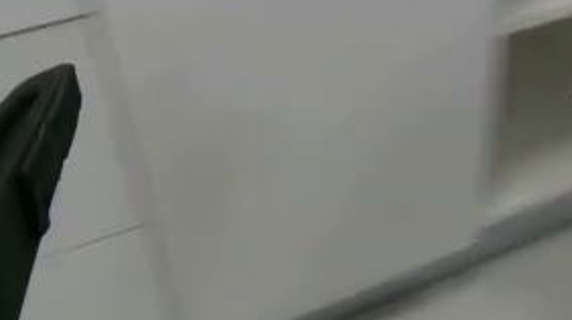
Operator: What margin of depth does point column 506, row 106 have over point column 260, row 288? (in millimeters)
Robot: 263 millimetres
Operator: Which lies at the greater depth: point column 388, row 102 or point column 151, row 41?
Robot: point column 388, row 102
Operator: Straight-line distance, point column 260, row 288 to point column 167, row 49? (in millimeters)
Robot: 313 millimetres
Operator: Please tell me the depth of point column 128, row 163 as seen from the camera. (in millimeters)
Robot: 589 millimetres
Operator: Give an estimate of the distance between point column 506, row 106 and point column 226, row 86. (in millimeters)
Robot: 572 millimetres
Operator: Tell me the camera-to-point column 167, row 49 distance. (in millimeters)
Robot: 545 millimetres
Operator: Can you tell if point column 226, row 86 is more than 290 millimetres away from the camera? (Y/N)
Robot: Y
